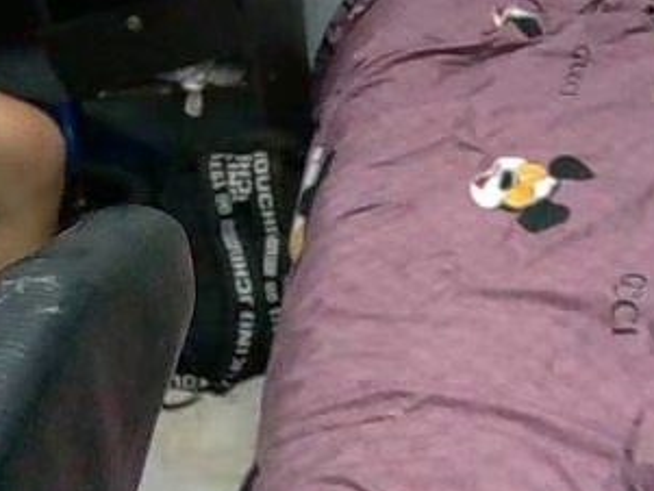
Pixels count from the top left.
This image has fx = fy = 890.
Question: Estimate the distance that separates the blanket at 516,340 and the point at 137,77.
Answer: Somewhere around 27.5 inches.

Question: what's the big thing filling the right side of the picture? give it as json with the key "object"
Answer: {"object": "bedding with a cartoon print"}

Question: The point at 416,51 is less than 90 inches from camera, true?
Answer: yes

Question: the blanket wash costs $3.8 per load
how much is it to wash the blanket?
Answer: it costs $3.8 per load.

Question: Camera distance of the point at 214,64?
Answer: 45.7 inches, roughly.

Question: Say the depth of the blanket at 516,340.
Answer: 26.2 inches or so.

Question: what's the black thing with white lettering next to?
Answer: it's next to the purple-pink bedding, just to the left of it.

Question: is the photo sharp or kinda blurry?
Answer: it's kinda blurry, with soft edges and not much fine detail.

